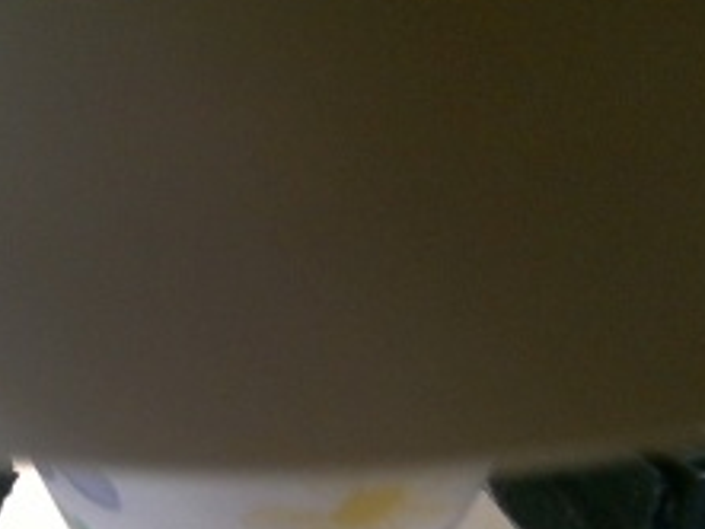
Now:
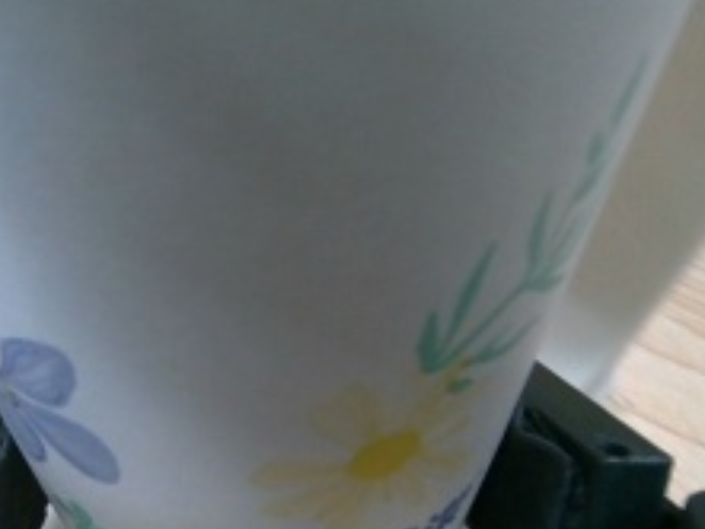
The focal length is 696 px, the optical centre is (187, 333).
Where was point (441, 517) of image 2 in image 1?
on the gripper
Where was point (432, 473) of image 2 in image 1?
on the gripper
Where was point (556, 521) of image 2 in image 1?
on the gripper
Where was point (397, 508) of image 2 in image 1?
on the gripper
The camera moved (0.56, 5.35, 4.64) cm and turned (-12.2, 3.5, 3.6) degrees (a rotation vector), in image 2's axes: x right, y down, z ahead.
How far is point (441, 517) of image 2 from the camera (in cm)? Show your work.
Same point in image 1: it moves with the camera, so can't triangulate
Depth by eye ≈ 7.0 cm
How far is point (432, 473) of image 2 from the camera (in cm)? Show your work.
Same point in image 1: it moves with the camera, so can't triangulate
Depth by eye ≈ 6.2 cm
